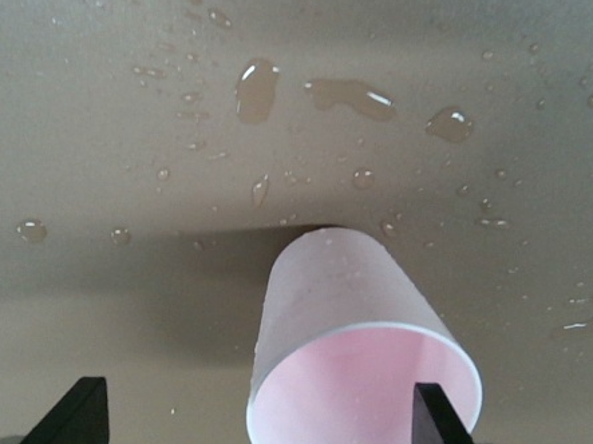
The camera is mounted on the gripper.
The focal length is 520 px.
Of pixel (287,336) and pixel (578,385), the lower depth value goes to pixel (287,336).
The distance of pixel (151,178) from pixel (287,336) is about 9.6 centimetres.
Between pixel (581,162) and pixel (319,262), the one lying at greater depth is pixel (581,162).
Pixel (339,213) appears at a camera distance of 23.0 centimetres.
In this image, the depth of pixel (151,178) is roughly 21.6 centimetres.
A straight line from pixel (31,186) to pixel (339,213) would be 13.1 centimetres long.
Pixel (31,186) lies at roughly 21.4 centimetres from the camera.
